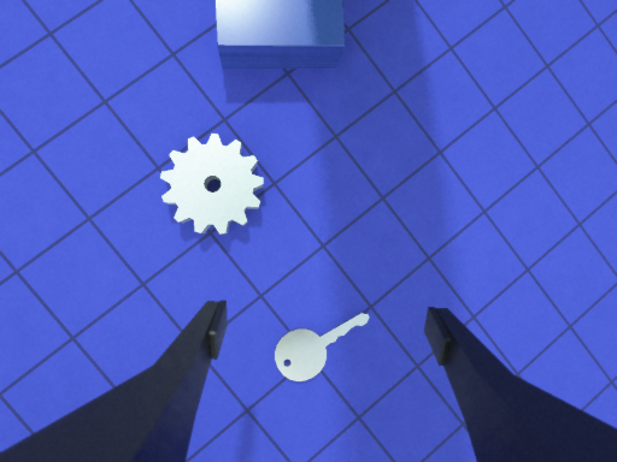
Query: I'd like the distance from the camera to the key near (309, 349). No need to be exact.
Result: Roughly 215 mm
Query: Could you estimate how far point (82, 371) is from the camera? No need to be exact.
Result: Roughly 204 mm
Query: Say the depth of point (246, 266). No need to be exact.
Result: Roughly 215 mm
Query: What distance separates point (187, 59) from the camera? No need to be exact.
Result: Roughly 213 mm
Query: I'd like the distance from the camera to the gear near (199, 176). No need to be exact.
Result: Roughly 200 mm
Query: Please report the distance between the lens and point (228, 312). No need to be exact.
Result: Roughly 213 mm
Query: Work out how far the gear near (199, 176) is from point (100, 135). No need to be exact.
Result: Roughly 58 mm
